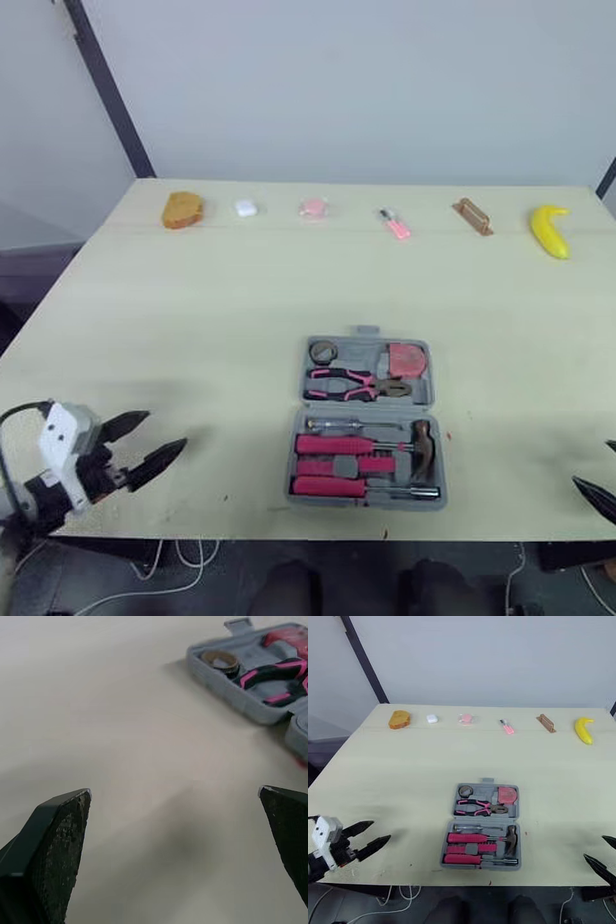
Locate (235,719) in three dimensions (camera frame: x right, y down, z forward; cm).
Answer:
(6.8, -4.2, 21.1)

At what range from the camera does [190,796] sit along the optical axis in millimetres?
157

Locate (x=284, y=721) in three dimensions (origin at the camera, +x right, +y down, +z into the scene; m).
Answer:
(0.108, -0.040, 0.208)

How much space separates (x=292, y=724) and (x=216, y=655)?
0.114 meters

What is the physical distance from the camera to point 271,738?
200mm

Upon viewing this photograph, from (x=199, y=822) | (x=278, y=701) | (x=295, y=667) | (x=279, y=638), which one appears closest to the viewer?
(x=199, y=822)

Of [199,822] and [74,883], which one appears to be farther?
[199,822]

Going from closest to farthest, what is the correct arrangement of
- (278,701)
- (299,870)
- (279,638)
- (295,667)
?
1. (299,870)
2. (278,701)
3. (295,667)
4. (279,638)

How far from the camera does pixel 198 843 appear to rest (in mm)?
136

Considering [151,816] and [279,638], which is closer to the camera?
[151,816]

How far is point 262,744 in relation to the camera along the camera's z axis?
195 mm

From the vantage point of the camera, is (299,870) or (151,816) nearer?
(299,870)

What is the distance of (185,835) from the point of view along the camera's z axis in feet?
0.457

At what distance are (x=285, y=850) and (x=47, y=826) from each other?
0.249 ft

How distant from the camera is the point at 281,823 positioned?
0.286 ft

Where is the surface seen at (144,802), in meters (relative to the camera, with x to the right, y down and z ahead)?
(-0.006, 0.019, 0.152)

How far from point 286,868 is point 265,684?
0.645 ft

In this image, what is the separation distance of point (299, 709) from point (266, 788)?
137 mm

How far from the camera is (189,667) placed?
0.803 ft

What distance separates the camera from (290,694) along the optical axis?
8.59 inches

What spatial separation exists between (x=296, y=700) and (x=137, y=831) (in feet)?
0.585

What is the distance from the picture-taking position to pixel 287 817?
3.25 inches
